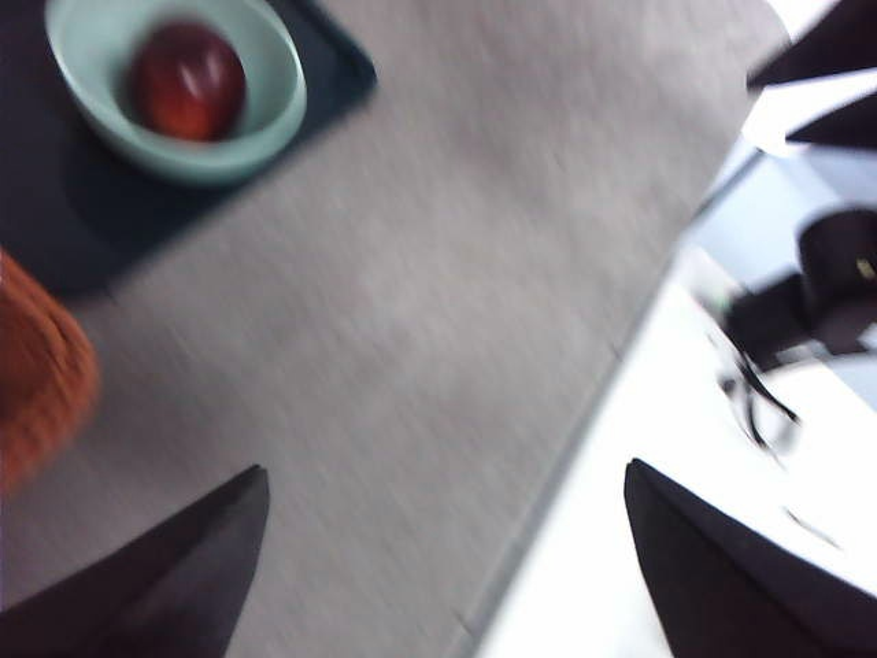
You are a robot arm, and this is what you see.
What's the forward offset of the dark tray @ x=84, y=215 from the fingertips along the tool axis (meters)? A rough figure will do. Approximately 0.22 meters.
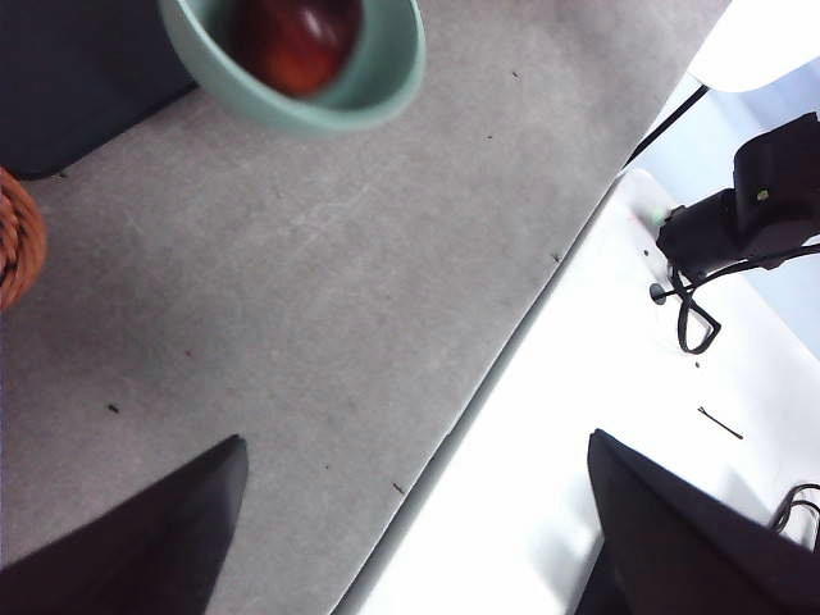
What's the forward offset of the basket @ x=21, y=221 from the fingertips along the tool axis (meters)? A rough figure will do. Approximately 0.12 meters.
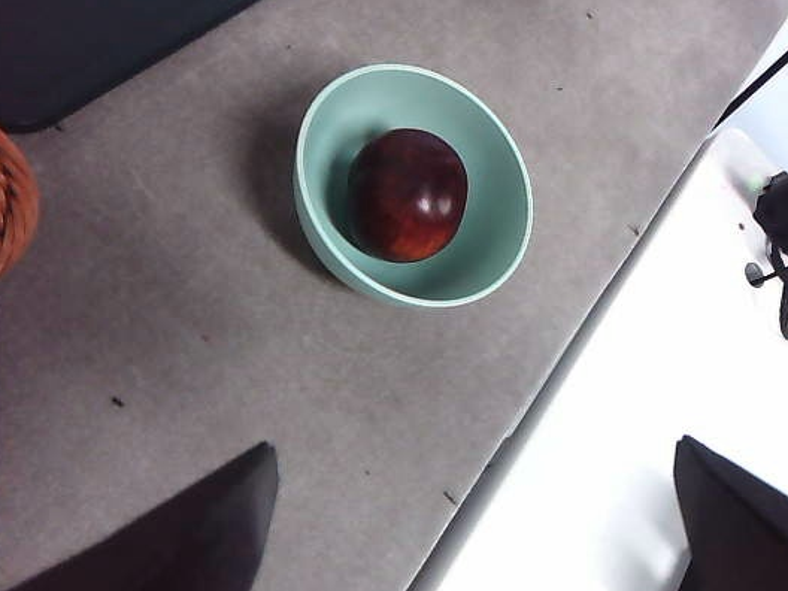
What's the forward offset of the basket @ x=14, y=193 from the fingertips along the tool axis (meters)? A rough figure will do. Approximately 0.12 meters.
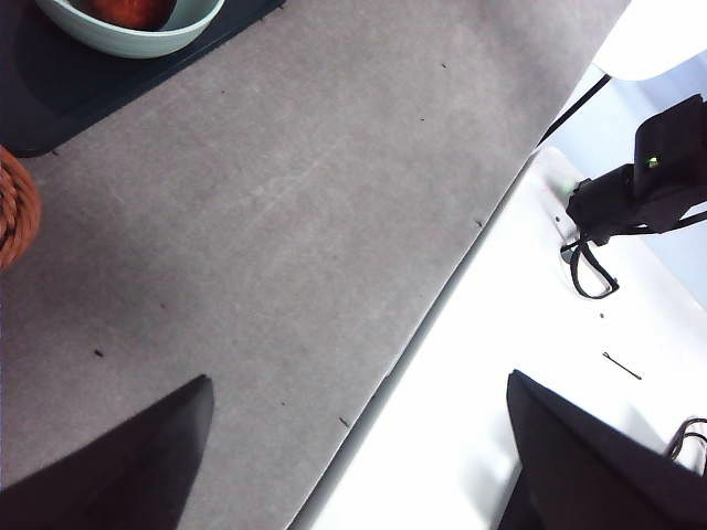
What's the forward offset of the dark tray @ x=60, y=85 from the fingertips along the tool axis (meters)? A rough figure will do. Approximately 0.22 meters.
